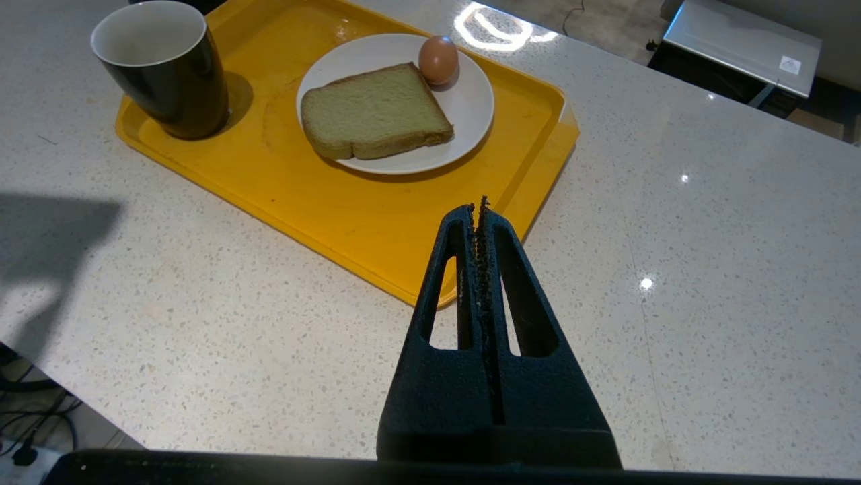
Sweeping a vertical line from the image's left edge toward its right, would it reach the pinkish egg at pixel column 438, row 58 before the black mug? no
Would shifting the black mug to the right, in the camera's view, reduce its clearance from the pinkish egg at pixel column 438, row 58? yes
